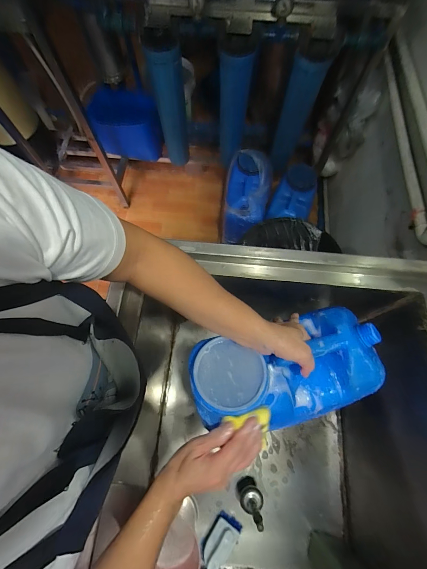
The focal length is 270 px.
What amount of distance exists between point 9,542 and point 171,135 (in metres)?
1.391

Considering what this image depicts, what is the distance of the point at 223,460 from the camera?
1.130 feet

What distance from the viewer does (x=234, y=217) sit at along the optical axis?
109.2 cm

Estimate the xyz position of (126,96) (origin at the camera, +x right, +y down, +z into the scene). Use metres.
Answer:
(-0.385, -0.830, 1.172)

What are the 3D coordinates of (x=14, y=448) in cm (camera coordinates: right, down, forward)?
(-12.7, 10.4, 16.9)

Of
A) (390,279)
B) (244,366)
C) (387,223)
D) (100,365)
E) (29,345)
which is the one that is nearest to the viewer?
(29,345)

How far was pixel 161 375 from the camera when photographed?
0.805m

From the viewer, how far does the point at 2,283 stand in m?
0.171

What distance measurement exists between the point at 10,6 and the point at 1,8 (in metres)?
0.029

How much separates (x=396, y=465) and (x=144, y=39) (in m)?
1.329

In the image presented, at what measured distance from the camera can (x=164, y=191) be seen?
1.596 meters

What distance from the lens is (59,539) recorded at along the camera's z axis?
0.668ft

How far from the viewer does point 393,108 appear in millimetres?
929

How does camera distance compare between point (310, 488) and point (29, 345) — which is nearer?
point (29, 345)

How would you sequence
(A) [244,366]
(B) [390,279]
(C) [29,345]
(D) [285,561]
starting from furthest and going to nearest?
(D) [285,561] > (B) [390,279] > (A) [244,366] > (C) [29,345]

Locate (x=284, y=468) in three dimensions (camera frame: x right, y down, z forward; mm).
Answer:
(190, 493, 710)

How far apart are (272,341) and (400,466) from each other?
1.895 ft

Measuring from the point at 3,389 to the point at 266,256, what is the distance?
40.8 centimetres

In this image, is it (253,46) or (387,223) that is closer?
(253,46)

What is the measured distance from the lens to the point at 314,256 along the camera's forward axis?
0.476 m

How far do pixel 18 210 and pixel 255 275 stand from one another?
0.386m

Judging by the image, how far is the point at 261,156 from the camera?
3.785 feet
